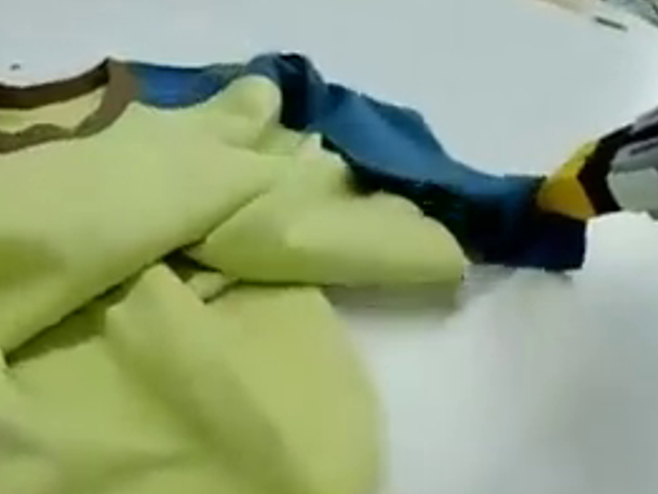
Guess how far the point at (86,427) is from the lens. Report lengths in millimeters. Depth: 158 millimeters.
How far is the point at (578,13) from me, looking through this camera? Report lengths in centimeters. It's roughly 112.0 centimeters from the lens.
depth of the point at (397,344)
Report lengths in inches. It's roughly 9.2 inches from the lens.
